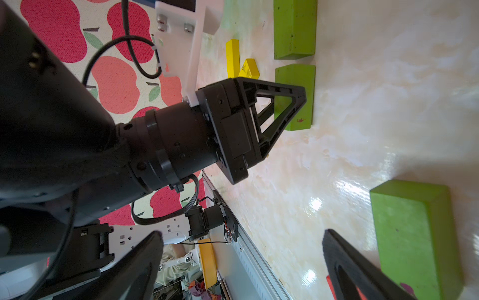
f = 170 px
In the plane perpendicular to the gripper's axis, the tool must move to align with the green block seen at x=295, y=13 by 1.9 in right and 4.7 in up.
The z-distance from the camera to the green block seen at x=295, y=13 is 5.9 in.
